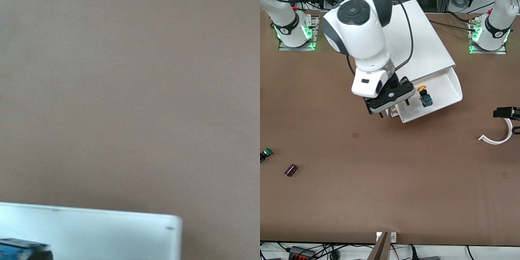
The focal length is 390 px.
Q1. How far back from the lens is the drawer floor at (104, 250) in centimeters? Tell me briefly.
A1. Around 29.4 cm.

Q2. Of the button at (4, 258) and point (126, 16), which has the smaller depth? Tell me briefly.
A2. The button at (4, 258) is closer.

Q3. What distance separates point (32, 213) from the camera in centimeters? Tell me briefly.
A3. The depth is 31.4 cm.

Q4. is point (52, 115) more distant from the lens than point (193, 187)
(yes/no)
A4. yes

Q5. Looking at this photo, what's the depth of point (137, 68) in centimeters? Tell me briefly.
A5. Roughly 53.2 cm from the viewpoint.

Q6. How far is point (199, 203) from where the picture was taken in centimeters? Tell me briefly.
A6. Estimated at 48.3 cm.

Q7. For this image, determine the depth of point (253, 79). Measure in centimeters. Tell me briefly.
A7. Depth: 48.1 cm.

